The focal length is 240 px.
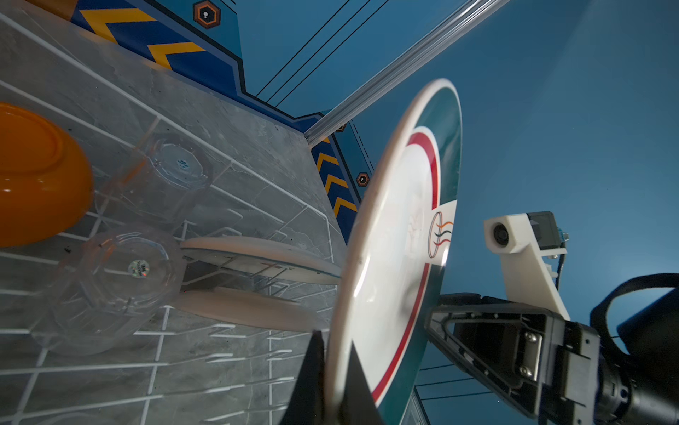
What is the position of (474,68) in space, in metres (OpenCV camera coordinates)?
(0.376, -0.341, 0.620)

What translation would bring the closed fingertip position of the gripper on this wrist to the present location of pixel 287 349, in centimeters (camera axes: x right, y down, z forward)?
(-7.2, 16.8, 30.0)

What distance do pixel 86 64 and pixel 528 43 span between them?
859 mm

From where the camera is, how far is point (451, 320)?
18.3 centimetres

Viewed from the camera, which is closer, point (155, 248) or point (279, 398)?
point (155, 248)

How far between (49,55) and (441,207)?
1.571 feet

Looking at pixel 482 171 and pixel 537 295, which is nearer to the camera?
pixel 537 295

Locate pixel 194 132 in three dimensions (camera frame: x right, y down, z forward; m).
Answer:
(-0.242, -0.125, 0.422)

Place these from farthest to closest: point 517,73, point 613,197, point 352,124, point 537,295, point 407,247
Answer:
point 352,124 → point 517,73 → point 613,197 → point 537,295 → point 407,247

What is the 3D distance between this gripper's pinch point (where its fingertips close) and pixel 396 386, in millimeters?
118

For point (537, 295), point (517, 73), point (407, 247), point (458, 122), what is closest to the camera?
point (458, 122)

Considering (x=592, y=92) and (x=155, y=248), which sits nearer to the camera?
(x=155, y=248)

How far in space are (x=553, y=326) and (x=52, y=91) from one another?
0.532m

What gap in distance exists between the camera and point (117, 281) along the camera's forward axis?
0.167 metres

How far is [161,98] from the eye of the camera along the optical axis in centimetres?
39.4

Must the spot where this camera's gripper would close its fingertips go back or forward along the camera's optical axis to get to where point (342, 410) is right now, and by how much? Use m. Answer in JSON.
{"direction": "back", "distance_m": 0.029}

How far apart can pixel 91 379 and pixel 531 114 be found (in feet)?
2.786

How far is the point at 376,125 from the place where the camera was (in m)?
0.752

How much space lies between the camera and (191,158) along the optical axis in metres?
0.258

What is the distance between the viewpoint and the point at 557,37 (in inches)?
21.30

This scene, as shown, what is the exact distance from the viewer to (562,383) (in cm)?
15.8

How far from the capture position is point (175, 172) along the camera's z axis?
0.779 feet

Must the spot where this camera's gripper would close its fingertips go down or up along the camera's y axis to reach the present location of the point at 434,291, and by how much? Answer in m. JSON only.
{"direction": "down", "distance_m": 0.022}

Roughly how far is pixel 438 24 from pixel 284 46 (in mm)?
417

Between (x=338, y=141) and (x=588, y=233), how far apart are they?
2.192 ft

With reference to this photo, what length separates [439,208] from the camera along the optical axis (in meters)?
0.205

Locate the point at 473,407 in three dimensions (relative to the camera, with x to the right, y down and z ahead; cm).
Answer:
(36.8, 47.8, 61.1)
